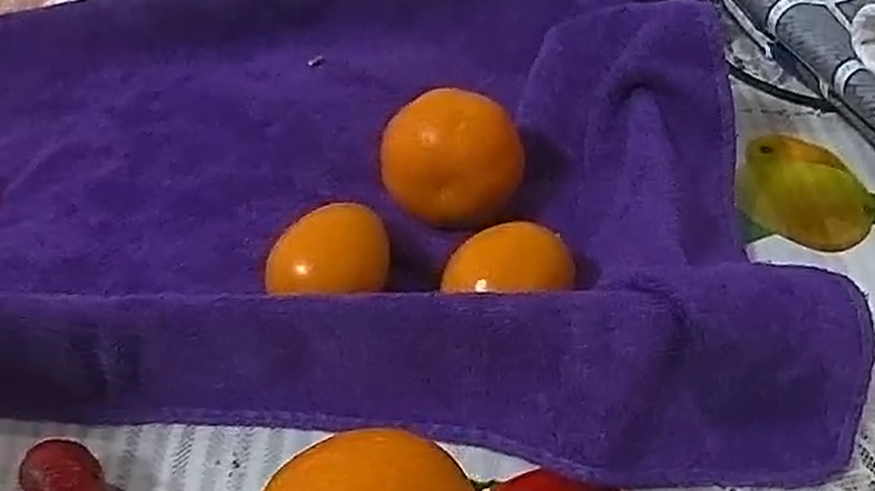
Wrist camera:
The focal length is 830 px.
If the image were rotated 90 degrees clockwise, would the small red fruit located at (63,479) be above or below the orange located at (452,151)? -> Above
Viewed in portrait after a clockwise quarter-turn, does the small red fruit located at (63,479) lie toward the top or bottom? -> Top
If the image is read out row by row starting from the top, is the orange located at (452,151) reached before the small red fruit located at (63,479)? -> Yes
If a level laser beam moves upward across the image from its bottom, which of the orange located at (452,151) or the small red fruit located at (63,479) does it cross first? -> The small red fruit
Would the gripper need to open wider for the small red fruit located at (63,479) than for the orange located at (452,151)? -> No
